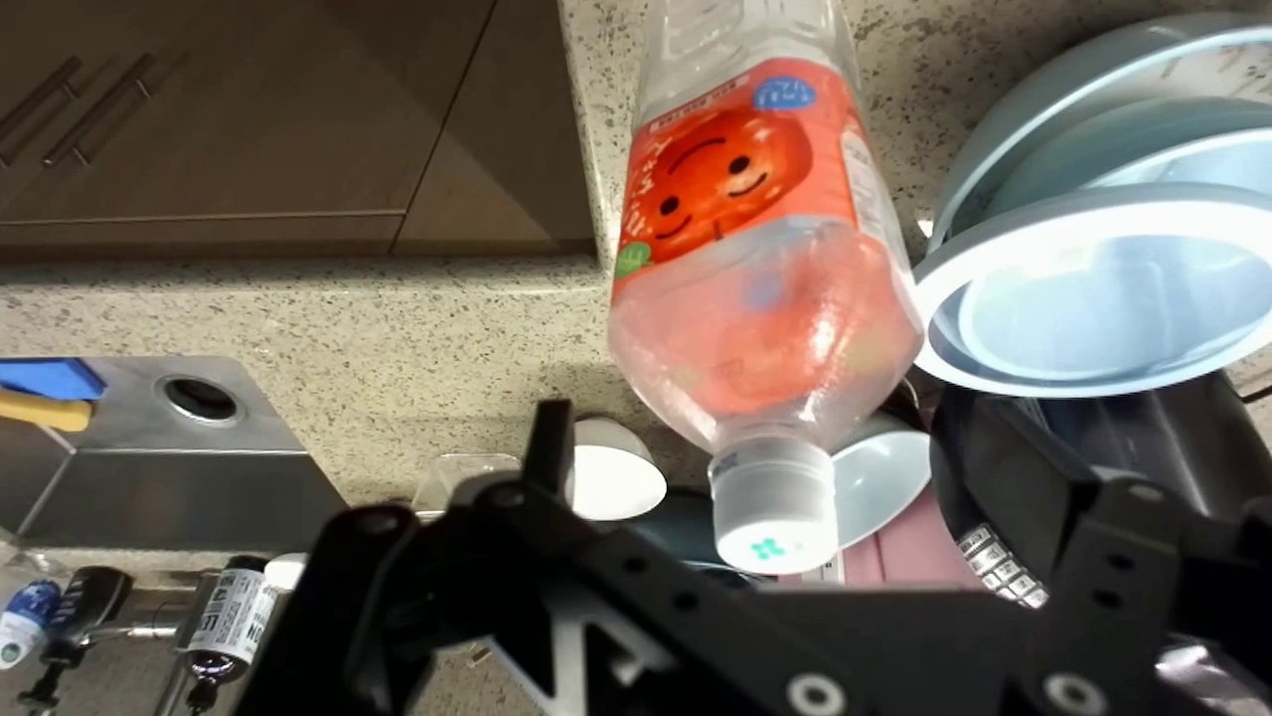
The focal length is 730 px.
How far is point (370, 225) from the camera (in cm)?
63.6
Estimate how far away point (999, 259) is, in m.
0.34
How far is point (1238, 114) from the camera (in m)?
0.31
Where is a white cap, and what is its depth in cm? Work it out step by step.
Location: (775, 507)
Edge pixels: (712, 509), (834, 502)
Size in the image = √((834 - 712)² + (509 - 502)²) = 122 px
Real size ≈ 3.0 cm
Distance = focal length × real size / size in the image = 730 × 3.0 / 122 = 18.0 cm
